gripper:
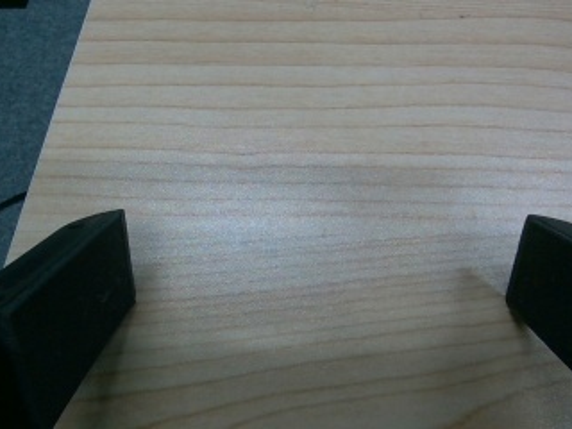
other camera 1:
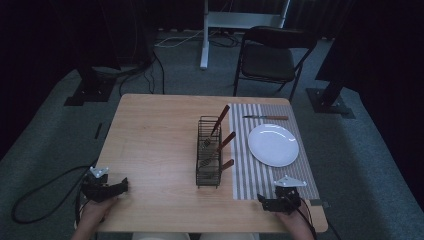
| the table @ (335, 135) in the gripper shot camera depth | 0.125 metres |
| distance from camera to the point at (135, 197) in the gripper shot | 0.116 metres |
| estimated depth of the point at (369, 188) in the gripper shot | 0.117 metres |
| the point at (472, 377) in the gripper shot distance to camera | 0.096 metres |
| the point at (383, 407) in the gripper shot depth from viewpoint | 0.094 metres |
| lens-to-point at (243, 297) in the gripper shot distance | 0.104 metres |
